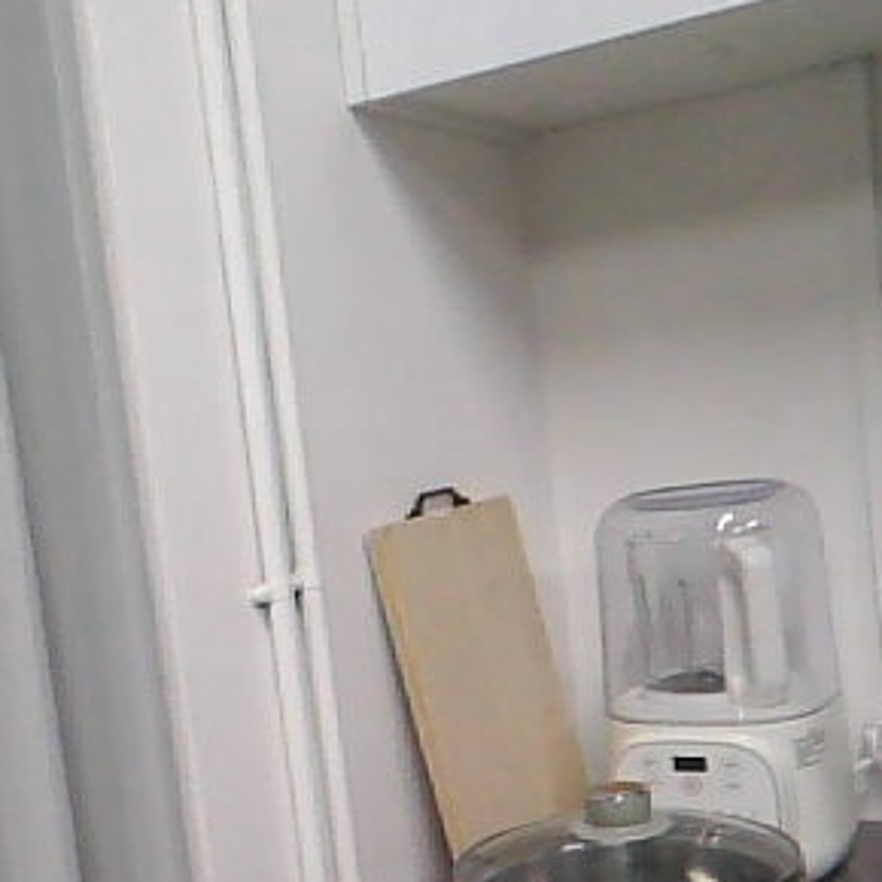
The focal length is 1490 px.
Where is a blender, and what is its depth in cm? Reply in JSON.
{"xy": [722, 658], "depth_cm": 134.1}
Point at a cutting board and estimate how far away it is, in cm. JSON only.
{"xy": [472, 676], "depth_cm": 134.7}
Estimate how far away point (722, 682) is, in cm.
133.4
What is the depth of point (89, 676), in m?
1.009
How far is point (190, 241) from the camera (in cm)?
109.4
